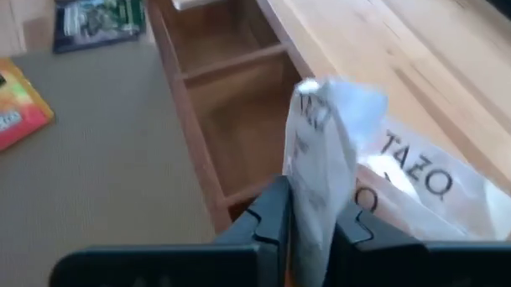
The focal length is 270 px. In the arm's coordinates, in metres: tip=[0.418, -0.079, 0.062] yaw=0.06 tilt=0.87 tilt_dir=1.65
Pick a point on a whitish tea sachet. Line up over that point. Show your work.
Whitish tea sachet: pixel (317, 156)
Spot straight below the gripper: (299, 186)
Error right in the image ≈ 0.002 m
Error up in the image ≈ -0.005 m (as if seen from straight overhead; perspective puts the point's pixel above the landing spot)
Image right, in the arm's axes = (cos(yaw), sin(yaw)) = (cos(0.06), sin(0.06)) = (0.998, 0.060)
Image up, in the arm's axes = (-sin(yaw), cos(yaw)) = (-0.060, 0.998)
Move = error right × image right + error up × image up = 0.002 × (0.998, 0.060) + (-0.005) × (-0.060, 0.998) = (0.002, -0.005) m
New position = tip + move = (0.418, -0.079) + (0.002, -0.005) = (0.420, -0.084) m
Length of the move = √(0.002² + (-0.005)²) = 0.005 m
Lined up already (within 0.02 m)? 0.005 < 0.02, so yes
